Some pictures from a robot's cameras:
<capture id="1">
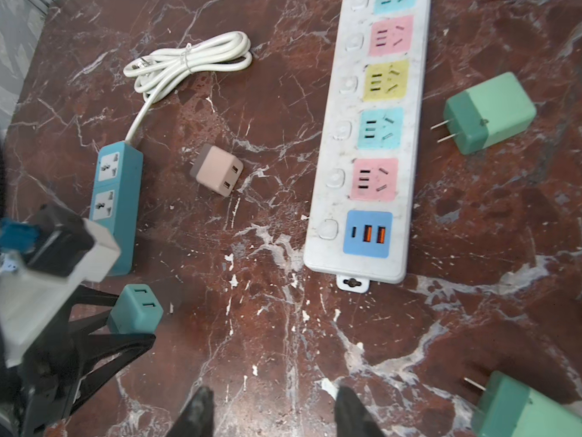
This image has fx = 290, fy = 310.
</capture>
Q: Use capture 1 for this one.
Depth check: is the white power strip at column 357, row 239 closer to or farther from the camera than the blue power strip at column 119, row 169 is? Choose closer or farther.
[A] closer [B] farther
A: A
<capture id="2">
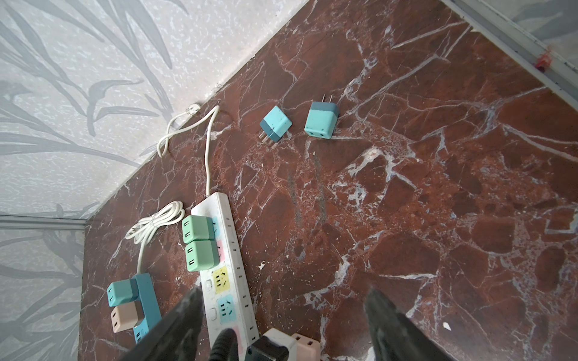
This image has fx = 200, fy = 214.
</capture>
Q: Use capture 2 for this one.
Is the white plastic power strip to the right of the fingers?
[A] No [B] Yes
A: A
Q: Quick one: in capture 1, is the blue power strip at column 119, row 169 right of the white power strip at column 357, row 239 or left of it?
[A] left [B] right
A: A
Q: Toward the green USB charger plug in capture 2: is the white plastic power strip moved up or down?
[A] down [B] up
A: B
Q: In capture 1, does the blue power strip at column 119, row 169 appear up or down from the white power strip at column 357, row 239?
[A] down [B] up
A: B
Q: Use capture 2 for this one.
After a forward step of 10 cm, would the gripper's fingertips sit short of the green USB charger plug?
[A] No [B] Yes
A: B
